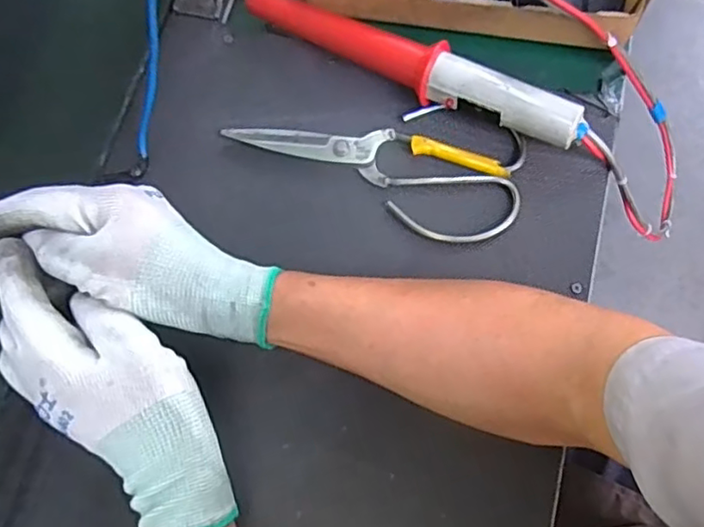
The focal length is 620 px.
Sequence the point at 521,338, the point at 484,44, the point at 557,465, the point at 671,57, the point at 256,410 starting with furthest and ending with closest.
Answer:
the point at 671,57, the point at 484,44, the point at 256,410, the point at 557,465, the point at 521,338

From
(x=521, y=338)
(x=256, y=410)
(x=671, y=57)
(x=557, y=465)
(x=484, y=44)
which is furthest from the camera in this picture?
(x=671, y=57)

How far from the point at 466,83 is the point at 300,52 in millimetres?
137

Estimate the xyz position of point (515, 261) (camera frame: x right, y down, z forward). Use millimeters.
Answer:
(113, -1, 408)

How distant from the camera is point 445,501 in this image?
0.364 meters

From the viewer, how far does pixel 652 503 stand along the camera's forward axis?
266mm

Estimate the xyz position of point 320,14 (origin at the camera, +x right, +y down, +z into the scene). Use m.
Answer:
(-0.019, -0.174, 0.449)

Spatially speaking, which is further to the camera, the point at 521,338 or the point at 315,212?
the point at 315,212

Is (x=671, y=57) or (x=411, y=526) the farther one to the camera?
(x=671, y=57)

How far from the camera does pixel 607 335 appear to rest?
30.9 cm

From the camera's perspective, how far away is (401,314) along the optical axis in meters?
0.346

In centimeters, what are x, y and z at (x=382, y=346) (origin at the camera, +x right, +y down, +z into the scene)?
(1.9, 4.8, 34.9)

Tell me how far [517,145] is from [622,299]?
80.9 centimetres

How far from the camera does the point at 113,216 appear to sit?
14.36 inches

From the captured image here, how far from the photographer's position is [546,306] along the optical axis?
12.93 inches

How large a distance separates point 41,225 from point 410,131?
0.762ft

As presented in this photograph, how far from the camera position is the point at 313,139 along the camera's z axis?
44.5cm

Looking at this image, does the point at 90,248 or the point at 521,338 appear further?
the point at 90,248

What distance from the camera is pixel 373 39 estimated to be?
0.438 meters

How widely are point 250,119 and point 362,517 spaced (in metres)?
0.284

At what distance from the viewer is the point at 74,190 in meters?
0.377

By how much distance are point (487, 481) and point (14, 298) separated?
0.914 ft
